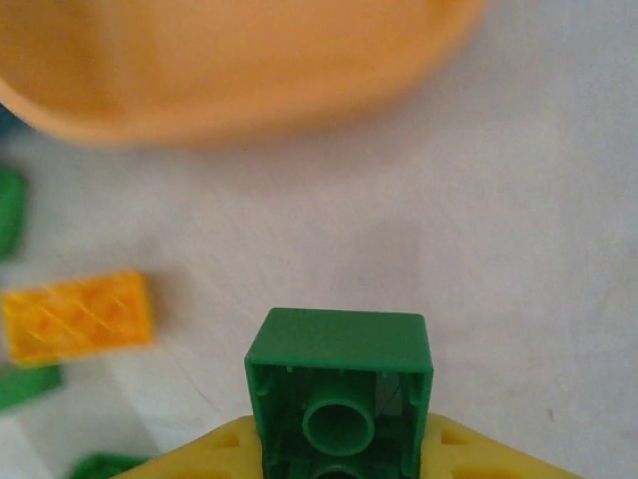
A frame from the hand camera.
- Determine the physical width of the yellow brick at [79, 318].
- 3.2 cm
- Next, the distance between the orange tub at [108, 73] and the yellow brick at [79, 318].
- 10.3 cm
